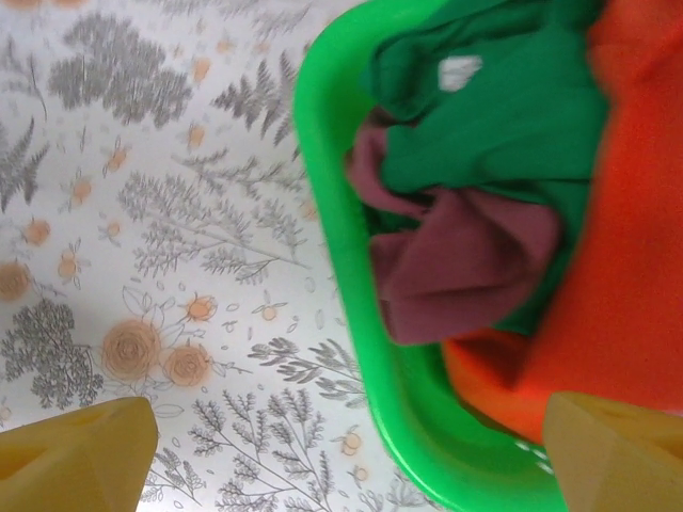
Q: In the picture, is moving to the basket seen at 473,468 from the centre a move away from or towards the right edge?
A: towards
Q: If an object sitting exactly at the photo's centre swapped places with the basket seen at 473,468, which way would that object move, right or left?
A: right
